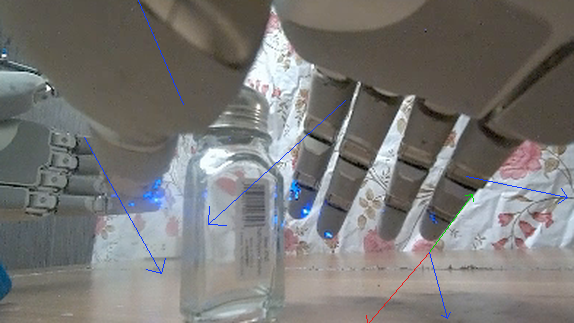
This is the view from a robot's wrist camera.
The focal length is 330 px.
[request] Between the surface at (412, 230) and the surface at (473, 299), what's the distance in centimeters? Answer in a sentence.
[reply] That's roughly 41.7 cm.
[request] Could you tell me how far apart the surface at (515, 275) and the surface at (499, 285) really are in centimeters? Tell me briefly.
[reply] 4.6 cm or so.
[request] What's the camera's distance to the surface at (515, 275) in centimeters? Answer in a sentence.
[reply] It's about 20.4 cm away.
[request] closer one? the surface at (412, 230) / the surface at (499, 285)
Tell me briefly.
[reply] Looks like the surface at (499, 285).
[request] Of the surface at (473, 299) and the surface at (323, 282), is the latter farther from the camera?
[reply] Yes
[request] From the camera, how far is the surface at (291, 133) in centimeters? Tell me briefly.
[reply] Roughly 69.1 cm.
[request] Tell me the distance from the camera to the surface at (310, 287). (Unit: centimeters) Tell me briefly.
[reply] Roughly 22.6 cm.
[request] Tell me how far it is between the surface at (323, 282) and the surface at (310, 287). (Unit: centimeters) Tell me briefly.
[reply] 2.2 cm
